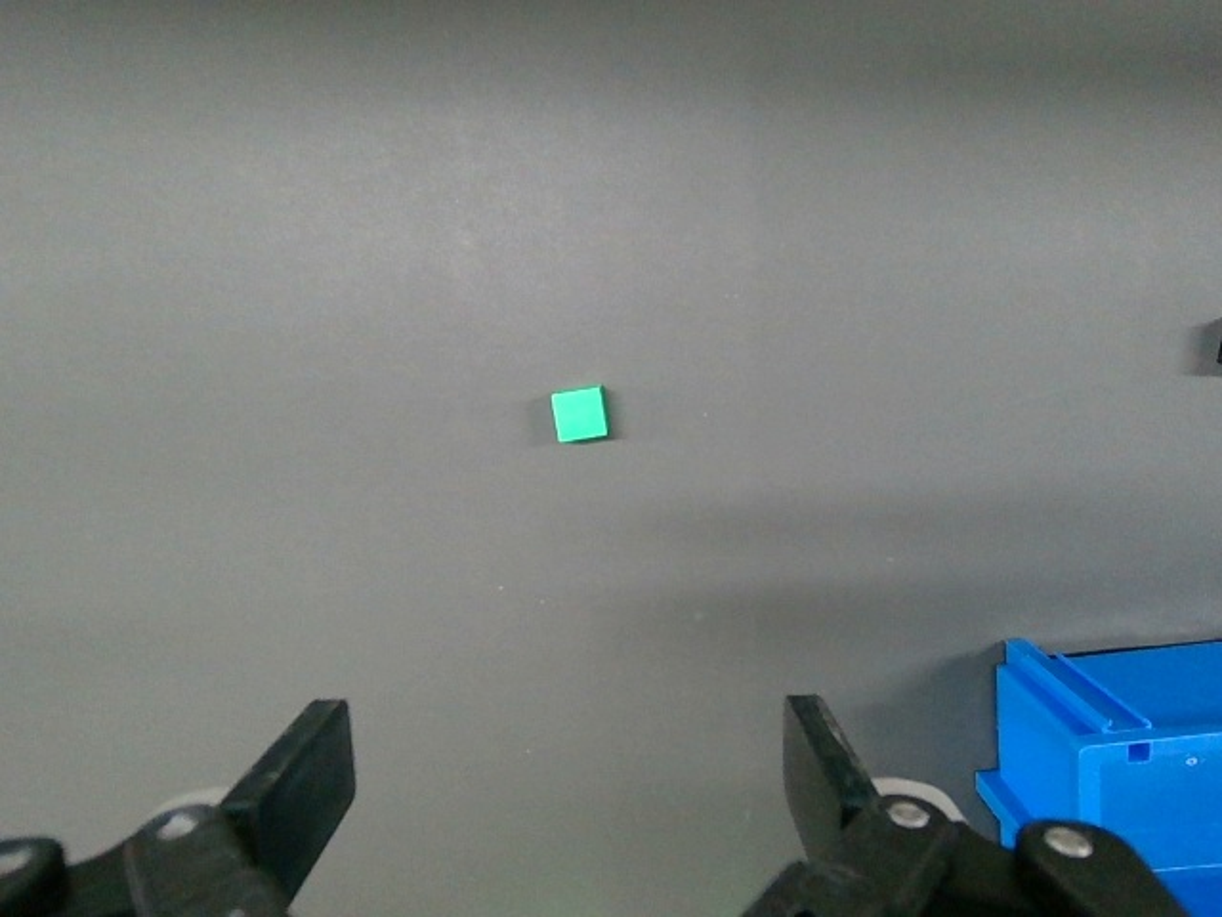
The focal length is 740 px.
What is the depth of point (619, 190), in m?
0.538
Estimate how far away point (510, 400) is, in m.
0.567
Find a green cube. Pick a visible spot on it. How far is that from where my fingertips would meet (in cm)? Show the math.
Where the fingertips would meet: pixel (570, 746), depth ≈ 16.4 cm
Green cube: pixel (579, 411), depth ≈ 53.5 cm
Ahead = object depth − fingertip depth = 53.5 − 16.4 = 37.1 cm
Right of the fingertips ≈ -1.7 cm
Down from the fingertips ≈ -10.2 cm
Total distance = √(ahead² + right² + down²) = √(37.1² + (-1.7)² + (-10.2)²) = 38.5 cm
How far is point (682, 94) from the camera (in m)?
0.525
